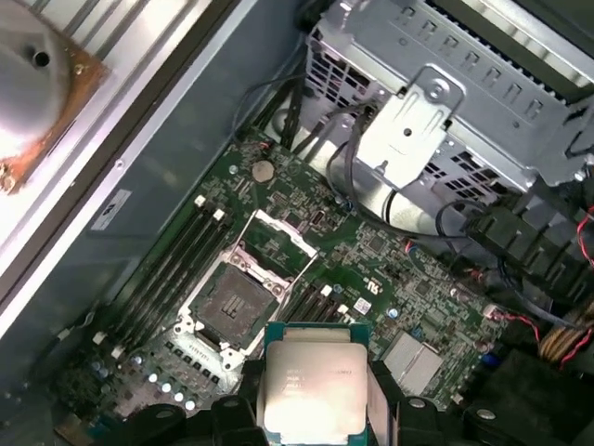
1. What's the depth to the metal drive cage at <437, 120>?
The metal drive cage at <437, 120> sits about 10.2 inches away.
2. Next: depth of the open cpu socket at <231, 307> minus depth of point <176, 45>.
5.6 inches more distance.
3. Work out how far point <129, 253> is from the camera's viewpoint.
About 11.7 inches.
4. distance camera point <426, 301>
13.2 inches.
5. How far are point <139, 48> and the open cpu socket at <231, 307> from each other?
Approximately 10.6 inches.
6. What is the Euclidean distance between the metal drive cage at <437, 120> and point <101, 36>?
Somewhere around 13.0 inches.
